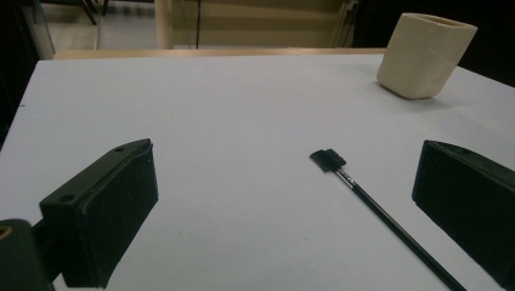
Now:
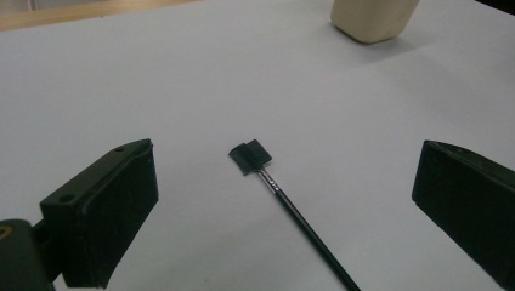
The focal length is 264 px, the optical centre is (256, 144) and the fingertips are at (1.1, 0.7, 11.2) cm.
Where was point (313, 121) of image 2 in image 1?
[375, 144]
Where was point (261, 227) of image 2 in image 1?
[345, 210]
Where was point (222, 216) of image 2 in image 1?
[311, 198]
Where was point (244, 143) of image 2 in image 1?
[323, 150]
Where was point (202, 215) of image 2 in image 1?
[293, 195]
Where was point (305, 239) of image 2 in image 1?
[384, 224]
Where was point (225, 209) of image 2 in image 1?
[312, 193]
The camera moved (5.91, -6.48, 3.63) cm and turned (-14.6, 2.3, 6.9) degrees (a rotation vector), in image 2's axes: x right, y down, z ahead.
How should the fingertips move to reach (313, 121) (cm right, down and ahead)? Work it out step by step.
Match in image 1: (375, 144)
Lens distortion: small
Without the rotation = (375, 144) rotated by (14.6, -2.3, -6.9) degrees = (362, 62)
Parallax in y = 62 - 121 = -59 px
Pixels from centre = 62 - 144 = -82 px
Depth = (focal length * move down - pixels from centre * move ahead) / parallax = (264 * (-6.48) - (-82) * 3.63) / (-59) = (-1710.72 - (-297.66)) / (-59) = -1413.06 / (-59) = 24.0 cm
Right of the camera = (x - centre x) * depth / focal length = (313 - 256) * 24.0 / 264 = 5.2 cm
Down from the camera = (y - centre y) * depth / focal length = (121 - 144) * 24.0 / 264 = -2.1 cm
Offset = (right, down, depth) - fingertips = (5.2, -2.1, 24.0) - (1.1, 0.7, 11.2) = (4.1, -2.8, 12.8) cm
If I closed now, would that point be between the fingertips? no
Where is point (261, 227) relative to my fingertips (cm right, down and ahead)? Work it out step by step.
Match in image 1: (345, 210)
Lens distortion: small
Without the rotation = (345, 210) rotated by (14.6, -2.3, -6.9) degrees = (334, 131)
Parallax in y = 131 - 227 = -96 px
Pixels from centre = 131 - 144 = -13 px
Depth = (focal length * move down - pixels from centre * move ahead) / parallax = (264 * (-6.48) - (-13) * 3.63) / (-96) = (-1710.72 - (-47.19)) / (-96) = -1663.53 / (-96) = 17.3 cm
Right of the camera = (x - centre x) * depth / focal length = (261 - 256) * 17.3 / 264 = 0.3 cm
Down from the camera = (y - centre y) * depth / focal length = (227 - 144) * 17.3 / 264 = 5.4 cm
Offset = (right, down, depth) - fingertips = (0.3, 5.4, 17.3) - (1.1, 0.7, 11.2) = (-0.8, 4.7, 6.1) cm
If I closed now, would that point be between the fingertips? no
